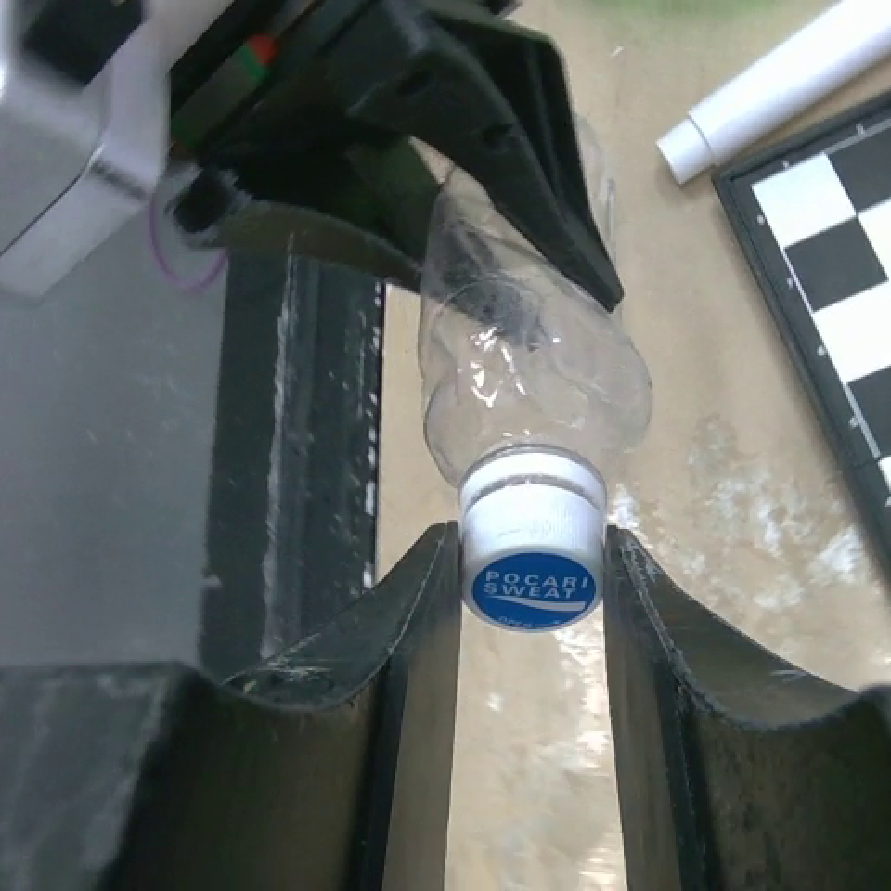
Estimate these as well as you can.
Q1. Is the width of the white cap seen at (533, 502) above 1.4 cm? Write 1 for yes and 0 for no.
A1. 1

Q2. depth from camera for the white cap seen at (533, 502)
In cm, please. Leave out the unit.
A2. 14.0

